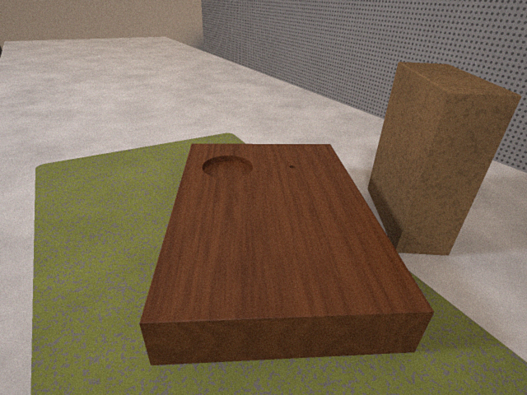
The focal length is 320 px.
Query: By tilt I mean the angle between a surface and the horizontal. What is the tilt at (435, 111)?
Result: around 90 deg
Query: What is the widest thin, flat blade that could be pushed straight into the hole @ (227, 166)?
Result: around 0.05 meters
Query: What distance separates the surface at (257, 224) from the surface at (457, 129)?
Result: around 0.14 meters
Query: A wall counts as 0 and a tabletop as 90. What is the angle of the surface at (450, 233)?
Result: around 0 deg
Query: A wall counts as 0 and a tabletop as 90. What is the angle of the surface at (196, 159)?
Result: around 90 deg
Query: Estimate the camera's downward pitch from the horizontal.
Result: around 32 deg
